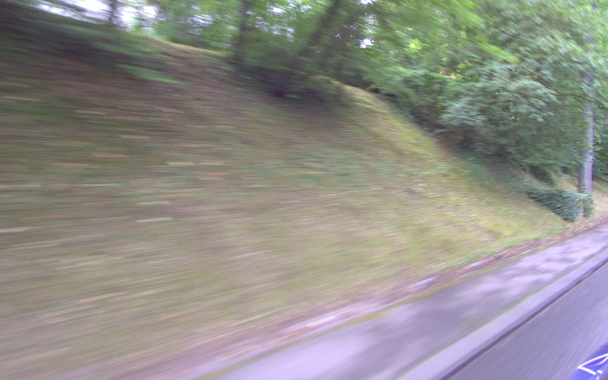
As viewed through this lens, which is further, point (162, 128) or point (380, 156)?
point (380, 156)

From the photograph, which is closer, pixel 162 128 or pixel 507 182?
pixel 162 128

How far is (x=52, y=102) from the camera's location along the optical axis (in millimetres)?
4762

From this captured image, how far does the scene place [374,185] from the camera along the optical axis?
24.5 feet

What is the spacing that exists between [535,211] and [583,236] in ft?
4.16

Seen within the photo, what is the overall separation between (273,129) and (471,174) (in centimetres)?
631

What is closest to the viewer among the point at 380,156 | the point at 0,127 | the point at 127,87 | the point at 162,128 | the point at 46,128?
the point at 0,127

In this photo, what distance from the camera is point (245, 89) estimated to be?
28.0ft

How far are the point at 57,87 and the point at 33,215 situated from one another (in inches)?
99.1

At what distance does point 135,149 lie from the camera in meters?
4.86

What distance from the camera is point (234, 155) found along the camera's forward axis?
19.4ft

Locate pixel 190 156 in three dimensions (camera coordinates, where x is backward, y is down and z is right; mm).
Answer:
(-5331, -443, -1571)

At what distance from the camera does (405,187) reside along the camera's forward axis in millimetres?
8134

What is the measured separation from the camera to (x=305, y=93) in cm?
993

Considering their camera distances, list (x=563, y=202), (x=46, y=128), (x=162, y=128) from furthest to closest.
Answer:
(x=563, y=202) > (x=162, y=128) > (x=46, y=128)

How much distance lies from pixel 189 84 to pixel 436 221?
17.0ft

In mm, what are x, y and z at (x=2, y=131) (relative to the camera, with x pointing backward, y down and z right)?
(-4060, -612, -3301)

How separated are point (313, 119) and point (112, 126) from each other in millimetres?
4791

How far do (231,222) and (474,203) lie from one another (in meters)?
6.65

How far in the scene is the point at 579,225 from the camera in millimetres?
11067

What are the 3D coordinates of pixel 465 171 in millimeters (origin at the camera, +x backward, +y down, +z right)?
(-10821, -475, 4276)

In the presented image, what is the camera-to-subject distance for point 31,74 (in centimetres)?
513

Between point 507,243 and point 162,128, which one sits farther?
point 507,243
